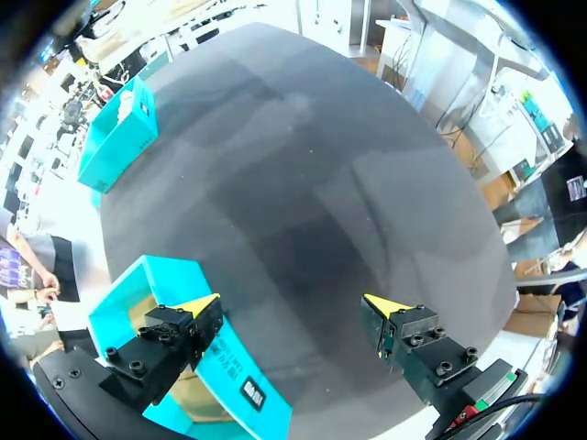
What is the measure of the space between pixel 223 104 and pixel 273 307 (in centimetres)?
50.7

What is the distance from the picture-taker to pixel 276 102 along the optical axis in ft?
1.348

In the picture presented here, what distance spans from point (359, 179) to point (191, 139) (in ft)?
1.358

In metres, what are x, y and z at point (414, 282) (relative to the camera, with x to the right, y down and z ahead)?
(0.225, 0.108, 0.296)

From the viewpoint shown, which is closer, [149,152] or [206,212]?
[206,212]

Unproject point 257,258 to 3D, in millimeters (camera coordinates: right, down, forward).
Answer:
(-61, 59, 335)

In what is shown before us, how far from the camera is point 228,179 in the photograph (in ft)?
1.229

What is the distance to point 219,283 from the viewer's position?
13.04 inches

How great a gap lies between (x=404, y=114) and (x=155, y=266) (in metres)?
0.602

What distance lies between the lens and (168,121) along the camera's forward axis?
451 millimetres

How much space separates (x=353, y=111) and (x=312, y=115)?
100 mm

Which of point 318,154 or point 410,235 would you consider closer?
point 410,235

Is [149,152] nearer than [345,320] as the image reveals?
No

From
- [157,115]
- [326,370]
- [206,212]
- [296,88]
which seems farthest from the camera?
[157,115]

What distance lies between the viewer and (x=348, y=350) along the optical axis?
0.283m

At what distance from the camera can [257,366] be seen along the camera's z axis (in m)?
0.289

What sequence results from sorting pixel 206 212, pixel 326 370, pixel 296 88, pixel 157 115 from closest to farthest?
pixel 326 370 → pixel 206 212 → pixel 296 88 → pixel 157 115

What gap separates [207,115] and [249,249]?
38.1 centimetres

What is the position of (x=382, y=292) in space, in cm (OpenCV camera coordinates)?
(16.0, 12.0, 29.9)

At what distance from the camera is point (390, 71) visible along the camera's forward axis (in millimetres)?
884

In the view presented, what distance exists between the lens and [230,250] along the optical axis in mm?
343

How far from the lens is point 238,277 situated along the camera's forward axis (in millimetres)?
331

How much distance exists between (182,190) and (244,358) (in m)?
0.370
